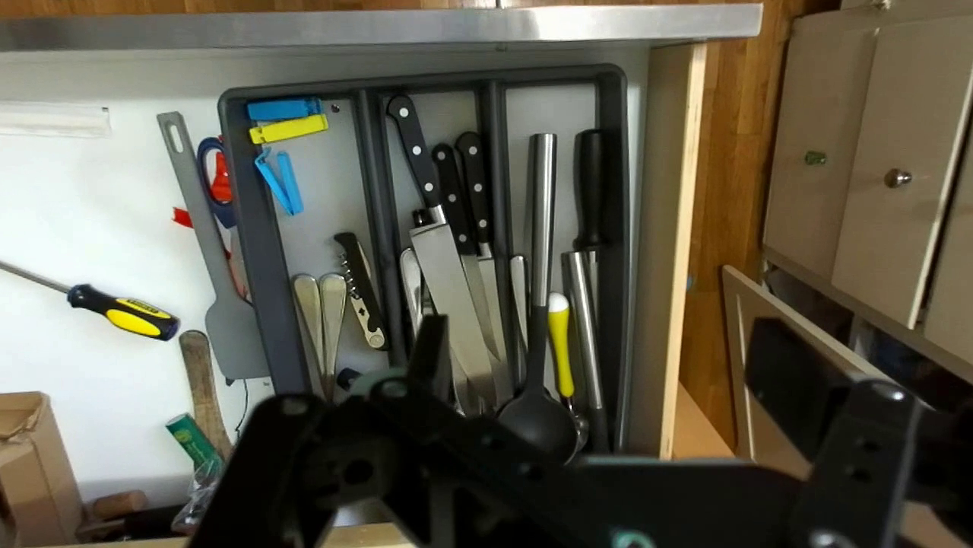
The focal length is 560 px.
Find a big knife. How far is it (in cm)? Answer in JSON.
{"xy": [434, 246], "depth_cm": 52.0}
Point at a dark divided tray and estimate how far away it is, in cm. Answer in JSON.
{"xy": [369, 93], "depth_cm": 46.2}
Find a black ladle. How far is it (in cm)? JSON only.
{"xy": [535, 415], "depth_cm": 58.2}
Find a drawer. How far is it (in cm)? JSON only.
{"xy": [917, 101], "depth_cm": 84.6}
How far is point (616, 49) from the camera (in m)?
0.489
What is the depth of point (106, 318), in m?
0.549
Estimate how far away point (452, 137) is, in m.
0.506
